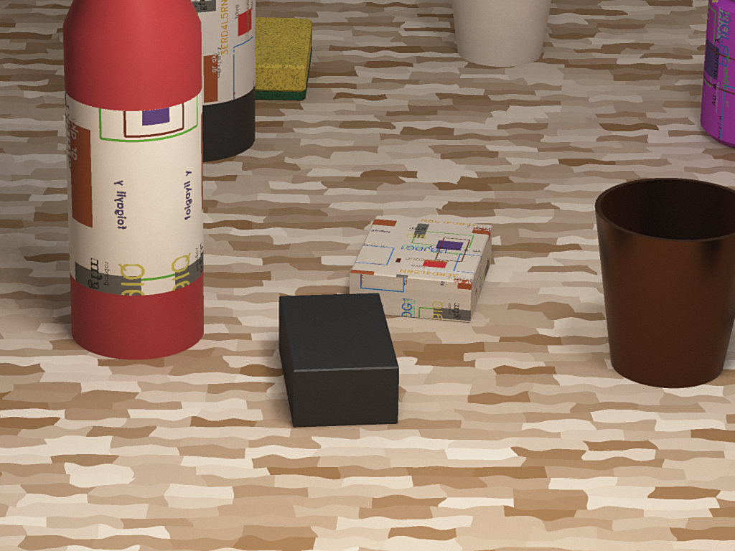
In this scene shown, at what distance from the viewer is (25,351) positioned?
5.355ft

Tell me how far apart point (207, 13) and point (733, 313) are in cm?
44.0

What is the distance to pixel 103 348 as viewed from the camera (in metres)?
1.626

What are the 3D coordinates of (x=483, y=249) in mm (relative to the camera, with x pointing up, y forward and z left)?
(16, 1710, -69)

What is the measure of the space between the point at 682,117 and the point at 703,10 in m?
0.228

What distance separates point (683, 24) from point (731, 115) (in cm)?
25.4

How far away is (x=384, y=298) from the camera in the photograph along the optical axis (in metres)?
1.679

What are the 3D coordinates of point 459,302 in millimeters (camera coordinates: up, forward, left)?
(-16, 1671, -53)

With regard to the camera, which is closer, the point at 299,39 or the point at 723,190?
the point at 723,190

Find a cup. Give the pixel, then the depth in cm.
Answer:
(667, 278), 156.5 cm

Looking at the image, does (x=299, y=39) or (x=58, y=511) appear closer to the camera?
(x=58, y=511)

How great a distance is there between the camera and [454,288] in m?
1.668

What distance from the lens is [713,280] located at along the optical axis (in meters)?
1.569

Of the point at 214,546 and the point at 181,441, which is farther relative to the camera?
the point at 181,441

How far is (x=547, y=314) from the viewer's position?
5.540 ft

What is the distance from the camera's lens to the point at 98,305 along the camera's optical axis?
161.7cm

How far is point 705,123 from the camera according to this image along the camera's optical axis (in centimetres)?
194.2

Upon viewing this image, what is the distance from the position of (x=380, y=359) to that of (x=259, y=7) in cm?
67.9
